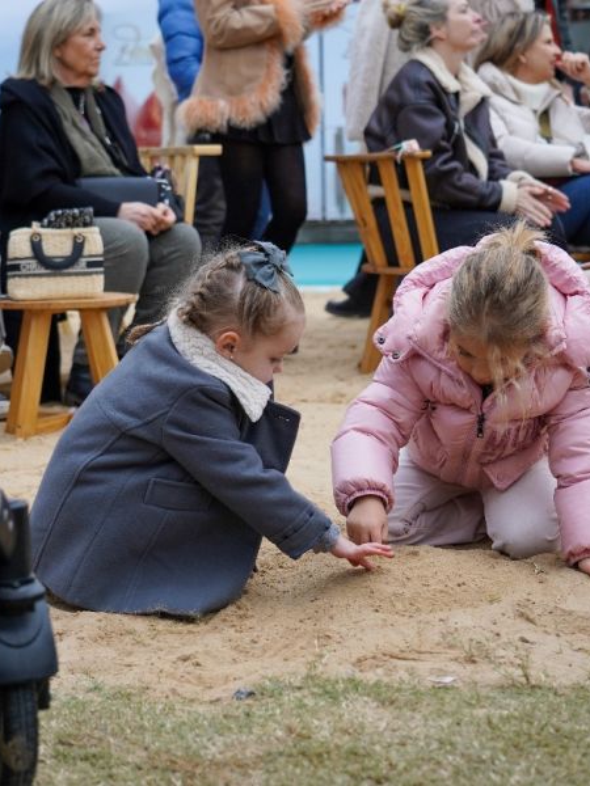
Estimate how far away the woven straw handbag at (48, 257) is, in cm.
489.8
